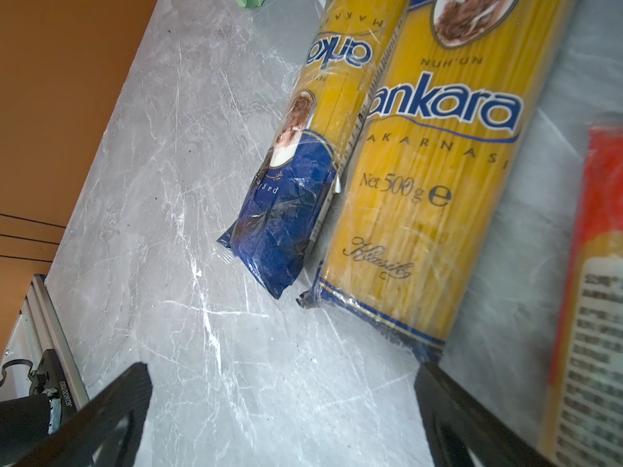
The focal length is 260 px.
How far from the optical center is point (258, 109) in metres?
0.250

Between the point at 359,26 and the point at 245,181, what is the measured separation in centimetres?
14.1

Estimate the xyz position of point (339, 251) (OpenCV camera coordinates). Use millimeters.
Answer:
(14, 9, 142)

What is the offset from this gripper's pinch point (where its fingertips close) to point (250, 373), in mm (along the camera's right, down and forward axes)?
(-36, 49, 99)

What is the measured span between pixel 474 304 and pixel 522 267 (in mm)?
26

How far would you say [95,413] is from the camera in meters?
0.065

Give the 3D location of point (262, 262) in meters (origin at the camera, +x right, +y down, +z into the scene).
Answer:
(-0.031, 0.017, 0.161)

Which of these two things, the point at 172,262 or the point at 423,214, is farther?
the point at 172,262

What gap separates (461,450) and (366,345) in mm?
76

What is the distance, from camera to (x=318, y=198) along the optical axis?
170 millimetres

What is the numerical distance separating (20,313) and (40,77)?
0.432 meters

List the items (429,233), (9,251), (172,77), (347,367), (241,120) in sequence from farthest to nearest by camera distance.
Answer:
1. (9,251)
2. (172,77)
3. (241,120)
4. (347,367)
5. (429,233)

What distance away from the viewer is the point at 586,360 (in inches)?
4.08

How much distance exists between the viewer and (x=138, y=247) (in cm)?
30.8

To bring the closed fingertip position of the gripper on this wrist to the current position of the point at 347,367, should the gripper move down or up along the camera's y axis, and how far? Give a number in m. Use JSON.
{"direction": "down", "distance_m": 0.027}

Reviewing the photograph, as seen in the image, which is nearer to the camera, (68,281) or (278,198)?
(278,198)

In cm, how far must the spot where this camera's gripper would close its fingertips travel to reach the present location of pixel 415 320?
6.4

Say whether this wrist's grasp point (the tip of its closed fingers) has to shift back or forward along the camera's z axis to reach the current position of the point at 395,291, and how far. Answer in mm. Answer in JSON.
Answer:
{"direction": "forward", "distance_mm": 32}

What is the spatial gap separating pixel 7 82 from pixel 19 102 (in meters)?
0.028

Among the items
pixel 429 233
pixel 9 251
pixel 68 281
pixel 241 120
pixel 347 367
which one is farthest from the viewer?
pixel 9 251

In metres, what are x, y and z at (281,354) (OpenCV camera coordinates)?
(-0.022, 0.079, 0.185)

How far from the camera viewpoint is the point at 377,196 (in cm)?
14.0

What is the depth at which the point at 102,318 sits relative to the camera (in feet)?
1.034

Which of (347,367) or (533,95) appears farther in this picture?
(347,367)

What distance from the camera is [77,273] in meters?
0.383

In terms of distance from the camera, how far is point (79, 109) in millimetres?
438

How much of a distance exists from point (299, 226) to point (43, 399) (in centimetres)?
40.7
